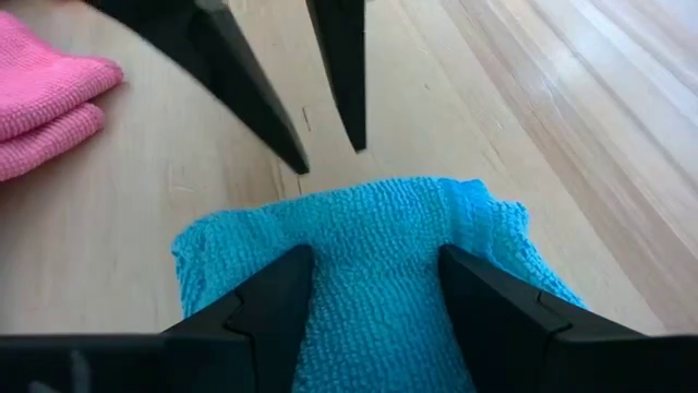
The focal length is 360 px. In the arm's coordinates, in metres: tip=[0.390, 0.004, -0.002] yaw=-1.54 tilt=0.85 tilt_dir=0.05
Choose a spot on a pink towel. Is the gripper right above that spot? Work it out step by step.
Pink towel: pixel (51, 81)
Spot straight below the gripper: (383, 258)
Gap right in the image ~ -0.127 m
Gap up in the image ~ 0.069 m
Image right, in the arm's axes = (cos(yaw), sin(yaw)) = (cos(-1.54), sin(-1.54)) = (0.031, -1.000)
Image up, in the arm's axes = (-sin(yaw), cos(yaw)) = (1.000, 0.031)
Move = gap right * image right + gap up * image up = -0.127 * (0.031, -1.000) + 0.069 * (1.000, 0.031) = (0.065, 0.129) m
New position = tip + move = (0.390, 0.004) + (0.065, 0.129) = (0.455, 0.133) m
Length of the move = sqrt(0.065**2 + 0.129**2) = 0.144 m
Lined up (within 0.02 m)? 0.144 >= 0.02, so no
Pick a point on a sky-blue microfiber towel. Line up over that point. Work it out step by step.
Sky-blue microfiber towel: pixel (378, 347)
Spot straight below the gripper: (383, 258)
Gap right in the image ~ -0.002 m
Gap up in the image ~ -0.026 m
Image right, in the arm's axes = (cos(yaw), sin(yaw)) = (cos(-1.54), sin(-1.54)) = (0.031, -1.000)
Image up, in the arm's axes = (-sin(yaw), cos(yaw)) = (1.000, 0.031)
Move = gap right * image right + gap up * image up = -0.002 * (0.031, -1.000) + (-0.026) * (1.000, 0.031) = (-0.026, 0.001) m
New position = tip + move = (0.390, 0.004) + (-0.026, 0.001) = (0.364, 0.005) m
Length of the move = sqrt((-0.026)**2 + 0.001**2) = 0.026 m
Lined up before the move (within 0.02 m)? 0.026 >= 0.02, so no
